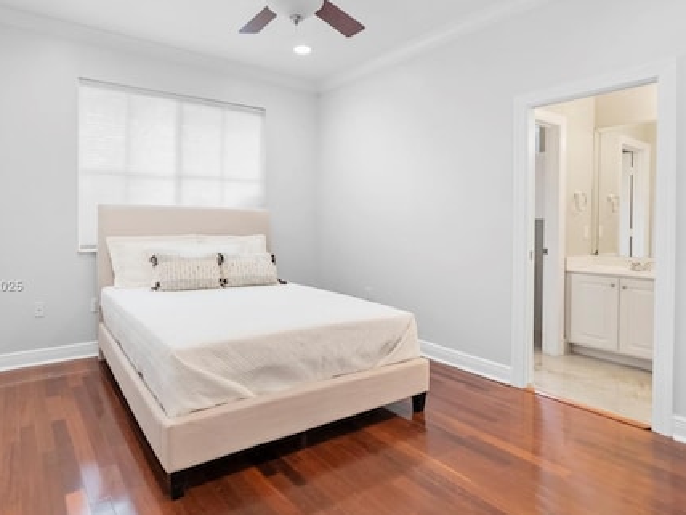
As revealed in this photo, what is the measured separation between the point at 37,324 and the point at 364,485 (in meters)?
3.05

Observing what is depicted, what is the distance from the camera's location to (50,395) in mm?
3045

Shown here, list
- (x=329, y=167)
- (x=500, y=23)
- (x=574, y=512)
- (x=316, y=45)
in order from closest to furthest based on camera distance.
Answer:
(x=574, y=512)
(x=500, y=23)
(x=316, y=45)
(x=329, y=167)

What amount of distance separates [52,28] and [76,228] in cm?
153

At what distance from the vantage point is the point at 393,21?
12.1 feet

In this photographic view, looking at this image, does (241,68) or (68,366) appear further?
(241,68)

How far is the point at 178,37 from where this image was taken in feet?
13.1

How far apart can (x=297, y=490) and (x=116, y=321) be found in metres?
1.77

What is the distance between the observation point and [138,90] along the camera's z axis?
13.7ft

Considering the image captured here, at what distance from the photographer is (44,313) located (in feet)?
12.2

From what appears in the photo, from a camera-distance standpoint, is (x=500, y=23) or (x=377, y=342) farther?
(x=500, y=23)

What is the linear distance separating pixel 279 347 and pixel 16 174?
9.07 ft

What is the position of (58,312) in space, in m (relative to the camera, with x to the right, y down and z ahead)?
(-2.32, 0.45, 3.78)

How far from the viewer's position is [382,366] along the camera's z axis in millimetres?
2707

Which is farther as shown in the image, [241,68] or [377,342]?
[241,68]

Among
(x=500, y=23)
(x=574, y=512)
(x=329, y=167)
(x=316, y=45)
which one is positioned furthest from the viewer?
(x=329, y=167)

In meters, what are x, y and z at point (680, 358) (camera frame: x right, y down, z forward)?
(1.81, 0.55, 2.57)

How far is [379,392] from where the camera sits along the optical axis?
264cm

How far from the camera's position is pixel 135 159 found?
13.7 feet

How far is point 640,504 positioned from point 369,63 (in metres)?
3.95

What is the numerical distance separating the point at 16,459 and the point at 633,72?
3.81 metres

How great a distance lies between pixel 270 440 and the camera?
7.19 ft

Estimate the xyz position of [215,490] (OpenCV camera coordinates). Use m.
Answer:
(-0.56, 1.02, 1.99)
